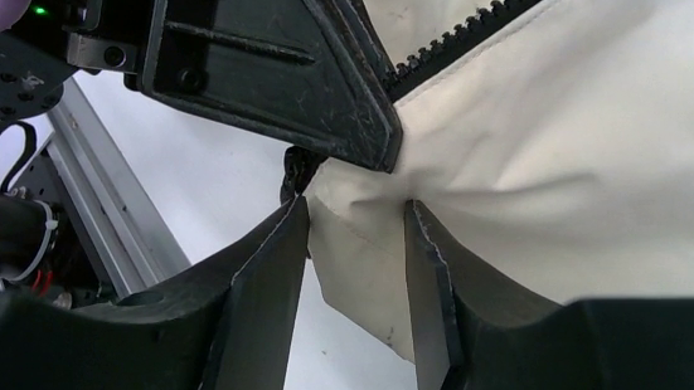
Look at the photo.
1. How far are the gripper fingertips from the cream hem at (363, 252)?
approx. 1.6 cm
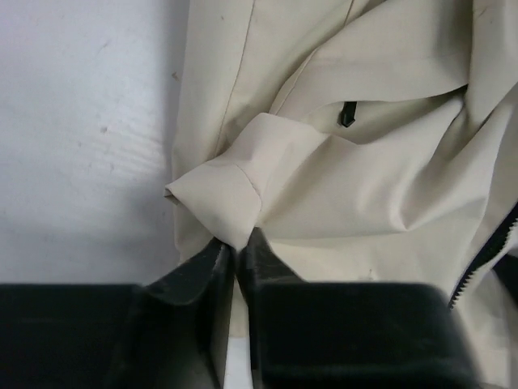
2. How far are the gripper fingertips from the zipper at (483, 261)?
approx. 19.9 cm
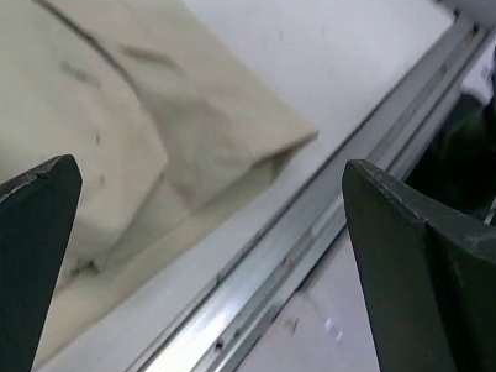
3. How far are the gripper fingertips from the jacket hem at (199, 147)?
approx. 18.7 cm
